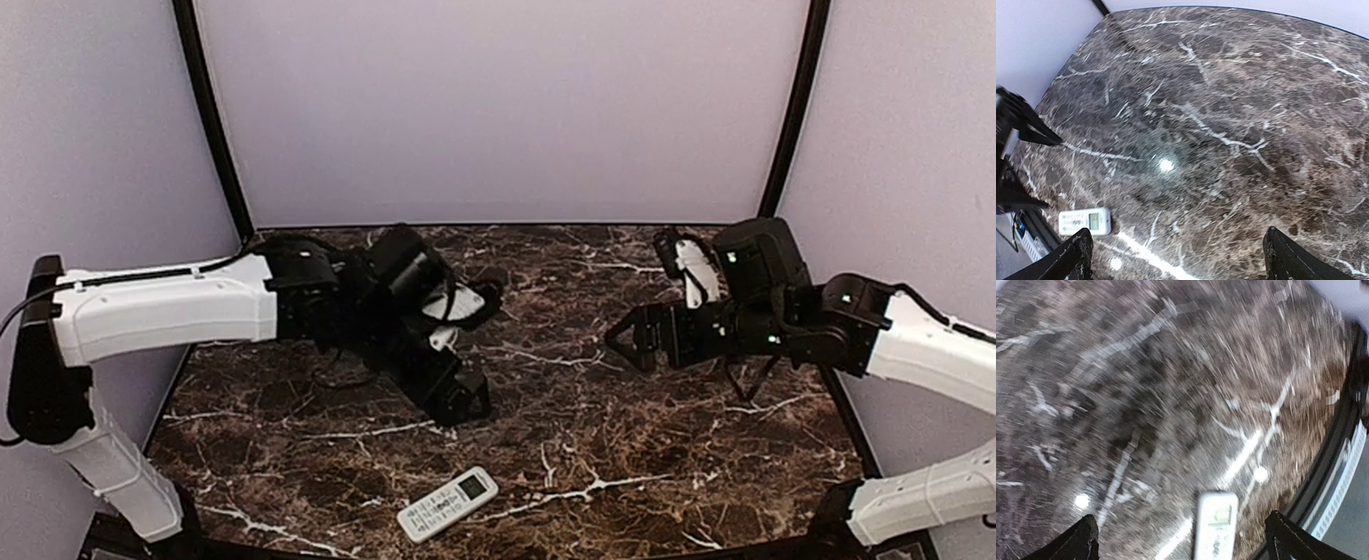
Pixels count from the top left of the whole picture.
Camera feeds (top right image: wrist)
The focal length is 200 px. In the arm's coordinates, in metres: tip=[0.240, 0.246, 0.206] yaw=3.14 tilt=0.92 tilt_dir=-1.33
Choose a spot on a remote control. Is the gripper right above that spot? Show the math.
Remote control: at (1084, 221)
Where the gripper would land: (1218, 231)
Error right in the picture: about -0.236 m
Error up in the picture: about 0.008 m
Picture right, in the arm's axes = (cos(yaw), sin(yaw)) = (cos(3.14), sin(3.14)) = (-1.000, 0.002)
Picture up, in the arm's axes = (-sin(yaw), cos(yaw)) = (-0.002, -1.000)
Move = error right * picture right + error up * picture up = -0.236 * (-1.000, 0.002) + 0.008 * (-0.002, -1.000) = (0.236, -0.008) m
Goal = tip + move = (0.240, 0.246) + (0.236, -0.008) = (0.476, 0.238) m
Length of the move = sqrt(0.236^2 + (-0.008)^2) = 0.236 m
Lined up (within 0.02 m)? 0.236 >= 0.02, so no
